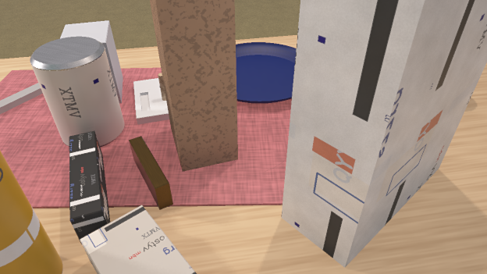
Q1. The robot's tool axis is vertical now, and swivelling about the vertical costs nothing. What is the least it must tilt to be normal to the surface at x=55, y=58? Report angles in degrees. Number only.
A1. 0

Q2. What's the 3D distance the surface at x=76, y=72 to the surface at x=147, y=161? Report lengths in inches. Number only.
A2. 4.5

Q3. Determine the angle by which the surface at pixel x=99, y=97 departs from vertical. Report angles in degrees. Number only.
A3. 0

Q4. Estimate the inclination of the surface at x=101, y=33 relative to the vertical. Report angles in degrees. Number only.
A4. 90

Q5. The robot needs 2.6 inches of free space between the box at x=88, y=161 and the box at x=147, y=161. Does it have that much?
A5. nope

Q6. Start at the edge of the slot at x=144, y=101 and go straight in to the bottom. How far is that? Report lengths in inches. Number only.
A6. 0.2

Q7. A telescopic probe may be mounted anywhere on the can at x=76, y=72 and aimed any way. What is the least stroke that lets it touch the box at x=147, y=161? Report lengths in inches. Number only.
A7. 1.7

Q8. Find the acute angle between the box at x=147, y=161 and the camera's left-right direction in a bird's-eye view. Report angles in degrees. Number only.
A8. 59

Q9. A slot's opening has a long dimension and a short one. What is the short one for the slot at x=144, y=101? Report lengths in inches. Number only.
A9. 0.4

